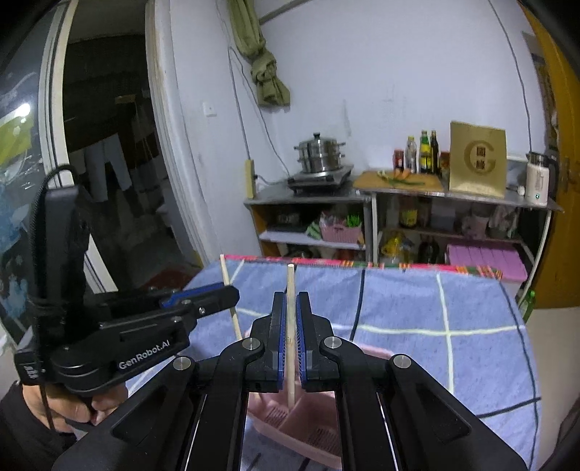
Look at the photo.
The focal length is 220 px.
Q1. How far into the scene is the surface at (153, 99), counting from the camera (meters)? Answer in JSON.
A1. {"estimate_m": 0.878}

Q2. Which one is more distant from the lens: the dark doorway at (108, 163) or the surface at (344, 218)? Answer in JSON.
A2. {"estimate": "dark doorway at (108, 163)"}

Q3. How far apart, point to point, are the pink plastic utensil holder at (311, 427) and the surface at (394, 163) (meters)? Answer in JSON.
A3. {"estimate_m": 1.391}

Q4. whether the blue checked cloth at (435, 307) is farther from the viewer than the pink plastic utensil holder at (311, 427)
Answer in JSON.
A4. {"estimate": true}

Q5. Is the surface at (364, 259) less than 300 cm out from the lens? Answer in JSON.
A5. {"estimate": true}

